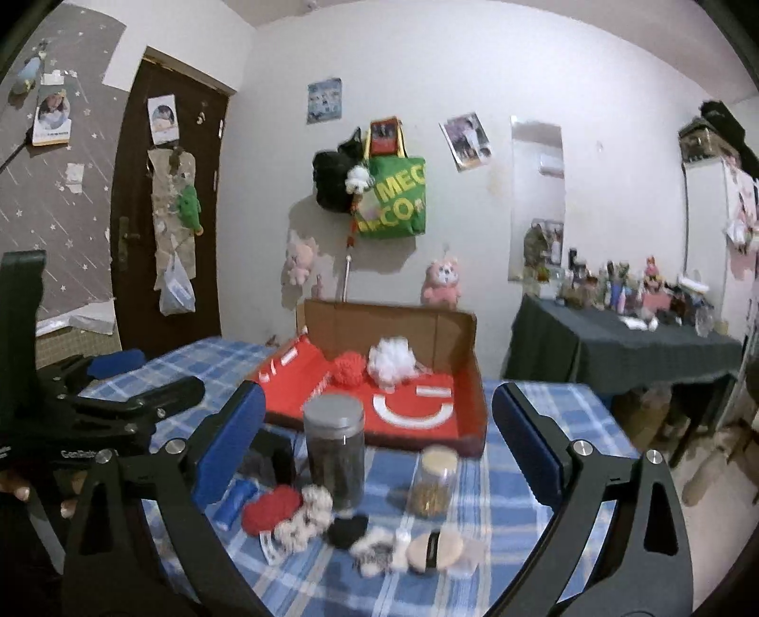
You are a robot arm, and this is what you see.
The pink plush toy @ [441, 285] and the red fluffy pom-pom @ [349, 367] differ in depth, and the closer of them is the red fluffy pom-pom.
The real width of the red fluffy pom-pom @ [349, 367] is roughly 6.0 cm.
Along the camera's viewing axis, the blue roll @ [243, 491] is 24.9 cm out.
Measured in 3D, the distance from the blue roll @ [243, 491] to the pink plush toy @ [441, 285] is 125.2 cm.
